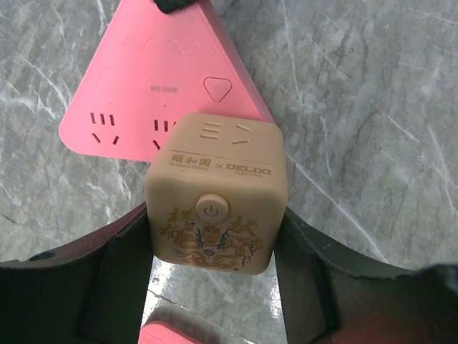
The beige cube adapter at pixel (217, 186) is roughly 55 mm across.
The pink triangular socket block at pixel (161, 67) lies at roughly 154 mm from the camera.
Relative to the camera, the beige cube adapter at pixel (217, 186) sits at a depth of 104 mm.
